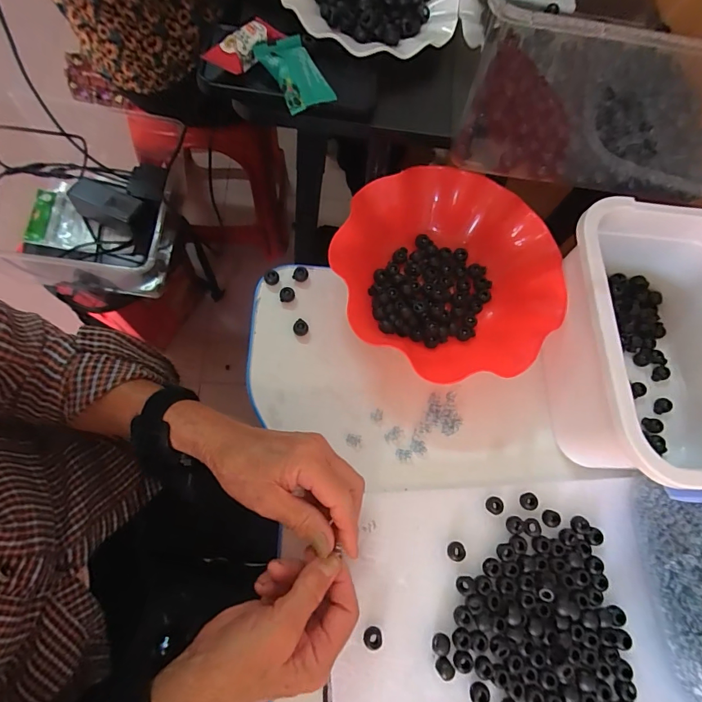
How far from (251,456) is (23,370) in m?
0.198

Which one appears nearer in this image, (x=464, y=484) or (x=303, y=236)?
(x=464, y=484)

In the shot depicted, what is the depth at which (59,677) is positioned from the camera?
0.342 meters

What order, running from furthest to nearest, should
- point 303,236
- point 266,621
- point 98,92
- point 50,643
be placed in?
point 98,92 → point 303,236 → point 50,643 → point 266,621

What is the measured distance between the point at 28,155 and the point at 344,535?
86.3 cm

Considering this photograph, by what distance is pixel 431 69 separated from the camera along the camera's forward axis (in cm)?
42.2

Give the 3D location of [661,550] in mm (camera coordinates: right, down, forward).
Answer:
(267, 171, 353)

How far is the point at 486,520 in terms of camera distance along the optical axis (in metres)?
0.374

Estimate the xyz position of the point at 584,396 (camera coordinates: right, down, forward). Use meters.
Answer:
(0.211, 0.041, 0.372)

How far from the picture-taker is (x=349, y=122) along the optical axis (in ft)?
1.302

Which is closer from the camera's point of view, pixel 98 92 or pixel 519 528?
pixel 519 528

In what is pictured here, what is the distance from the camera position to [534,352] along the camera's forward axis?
377mm

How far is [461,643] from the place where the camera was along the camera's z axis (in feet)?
1.100

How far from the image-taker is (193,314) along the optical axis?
109.3 centimetres

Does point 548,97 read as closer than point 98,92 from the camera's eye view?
Yes

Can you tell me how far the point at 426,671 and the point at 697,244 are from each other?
0.466 m

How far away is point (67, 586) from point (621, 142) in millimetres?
690

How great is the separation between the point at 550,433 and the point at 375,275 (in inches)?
9.71

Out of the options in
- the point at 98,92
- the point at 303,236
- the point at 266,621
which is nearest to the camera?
the point at 266,621

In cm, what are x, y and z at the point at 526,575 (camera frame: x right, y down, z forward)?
(15.2, 19.5, 35.5)

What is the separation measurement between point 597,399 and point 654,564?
155 mm

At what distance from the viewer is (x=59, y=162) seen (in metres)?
0.747

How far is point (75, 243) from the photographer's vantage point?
757 millimetres
